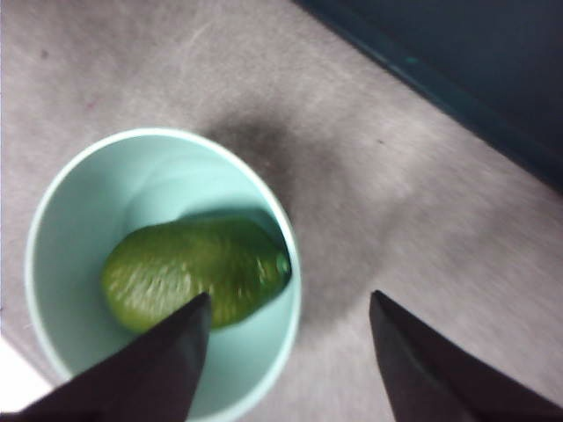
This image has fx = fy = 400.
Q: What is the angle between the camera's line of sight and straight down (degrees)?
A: 15 deg
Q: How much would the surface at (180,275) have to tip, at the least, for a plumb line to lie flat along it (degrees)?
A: 73 deg
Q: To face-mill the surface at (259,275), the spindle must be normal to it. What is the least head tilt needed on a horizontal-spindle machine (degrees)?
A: 46 deg
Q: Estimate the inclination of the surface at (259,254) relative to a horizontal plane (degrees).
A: 56 deg
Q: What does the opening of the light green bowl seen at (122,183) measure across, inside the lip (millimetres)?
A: 111 mm
